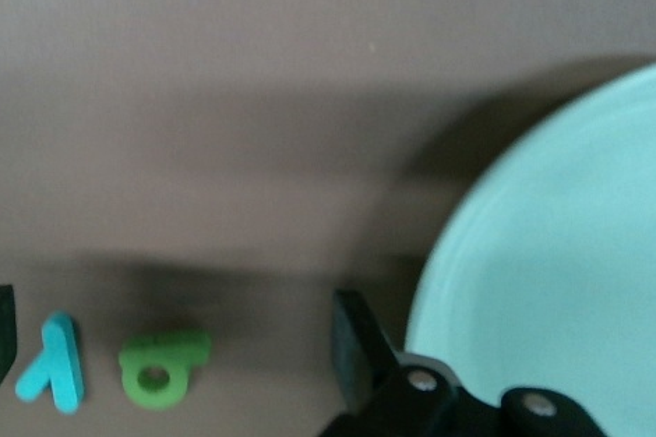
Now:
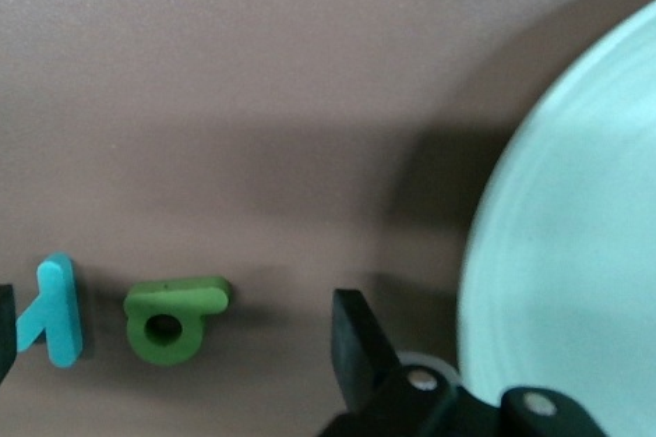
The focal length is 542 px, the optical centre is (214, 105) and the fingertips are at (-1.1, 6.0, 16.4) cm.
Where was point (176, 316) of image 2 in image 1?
[165, 366]
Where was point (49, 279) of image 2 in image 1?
[52, 339]
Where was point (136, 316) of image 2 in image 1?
[129, 367]
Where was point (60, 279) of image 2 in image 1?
[62, 339]
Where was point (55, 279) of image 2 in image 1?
[57, 339]
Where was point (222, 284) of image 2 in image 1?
[205, 335]
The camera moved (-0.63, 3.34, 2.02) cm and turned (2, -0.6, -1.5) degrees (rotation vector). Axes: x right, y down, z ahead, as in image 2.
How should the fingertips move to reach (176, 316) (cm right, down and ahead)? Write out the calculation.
In image 1: (165, 366)
Lens distortion: small
With the camera's turn undone = (165, 366) rotated by (-2, 0.6, 1.5) degrees = (163, 388)
Shift in y = 388 - 316 = 72 px
Pixels from centre = 388 - 105 = 283 px
Depth = (focal length × move down - pixels from centre × move ahead) / shift = (542 × 3.34 - 283 × 2.02) / 72 = (1810.28 - 571.66) / 72 = 1238.62 / 72 = 17.2 cm
Right of the camera = (x - centre x) × depth / focal length = (176 - 214) × 17.2 / 542 = -1.2 cm
Down from the camera = (y - centre y) × depth / focal length = (316 - 105) × 17.2 / 542 = 6.7 cm
Offset = (right, down, depth) - fingertips = (-1.2, 6.7, 17.2) - (-1.1, 6.0, 16.4) = (-0.1, 0.7, 0.8) cm
Between the fingers? maybe
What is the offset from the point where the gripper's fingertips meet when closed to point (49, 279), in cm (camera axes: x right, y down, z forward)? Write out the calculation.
In image 1: (52, 339)
Lens distortion: small
With the camera's turn undone = (52, 339) rotated by (-2, 0.6, 1.5) degrees = (49, 357)
Shift in y = 357 - 279 = 78 px
Pixels from centre = 357 - 105 = 252 px
Depth = (focal length × move down - pixels from centre × move ahead) / shift = (542 × 3.34 - 252 × 2.02) / 78 = (1810.28 - 509.04) / 78 = 1301.24 / 78 = 16.7 cm
Right of the camera = (x - centre x) × depth / focal length = (49 - 214) × 16.7 / 542 = -5.1 cm
Down from the camera = (y - centre y) × depth / focal length = (279 - 105) × 16.7 / 542 = 5.4 cm
Offset = (right, down, depth) - fingertips = (-5.1, 5.4, 16.7) - (-1.1, 6.0, 16.4) = (-4.0, -0.6, 0.3) cm
Between the fingers? maybe
